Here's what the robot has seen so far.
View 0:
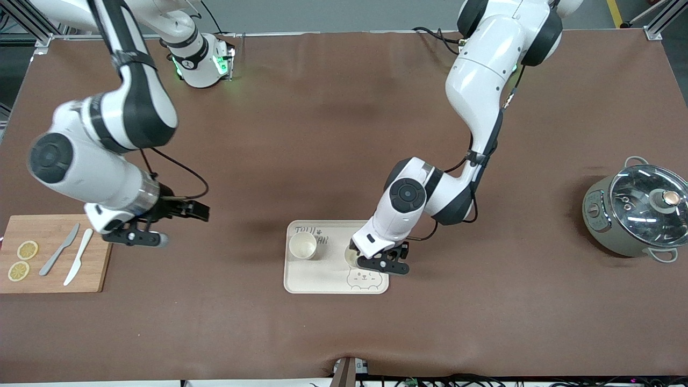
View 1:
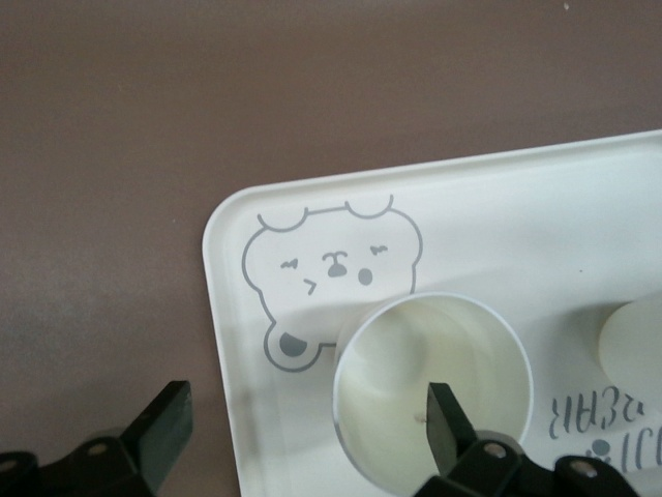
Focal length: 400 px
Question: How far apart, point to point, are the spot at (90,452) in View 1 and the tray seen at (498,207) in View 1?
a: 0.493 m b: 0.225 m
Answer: b

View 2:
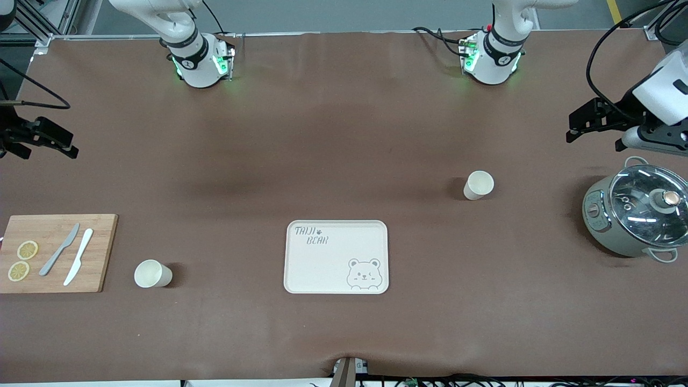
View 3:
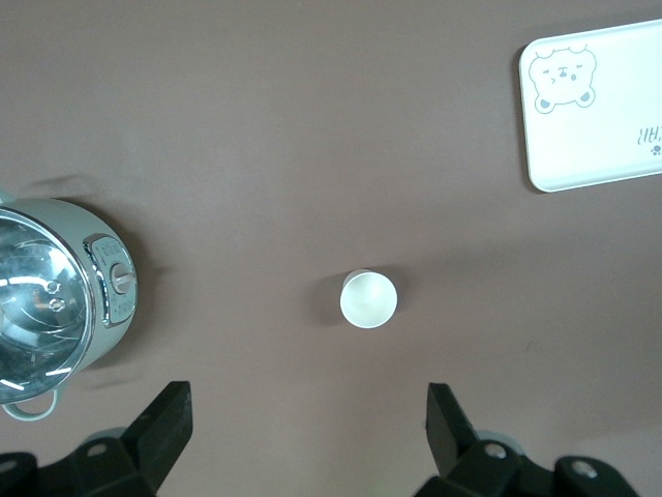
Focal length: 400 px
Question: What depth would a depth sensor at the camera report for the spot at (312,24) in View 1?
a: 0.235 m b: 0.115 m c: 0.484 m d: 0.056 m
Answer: a

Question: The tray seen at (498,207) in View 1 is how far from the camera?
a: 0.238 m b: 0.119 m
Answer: a

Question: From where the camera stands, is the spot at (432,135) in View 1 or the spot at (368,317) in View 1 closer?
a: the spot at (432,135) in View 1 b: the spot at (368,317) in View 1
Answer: b

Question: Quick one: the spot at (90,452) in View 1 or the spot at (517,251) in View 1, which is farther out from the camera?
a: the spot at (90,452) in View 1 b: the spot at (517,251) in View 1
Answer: b

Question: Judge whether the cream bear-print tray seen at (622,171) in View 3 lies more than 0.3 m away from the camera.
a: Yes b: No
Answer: a

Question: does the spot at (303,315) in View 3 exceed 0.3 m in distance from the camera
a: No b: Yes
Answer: b

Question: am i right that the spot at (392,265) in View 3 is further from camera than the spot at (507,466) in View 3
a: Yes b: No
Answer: a

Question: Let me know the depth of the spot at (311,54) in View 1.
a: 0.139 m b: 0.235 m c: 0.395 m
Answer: b

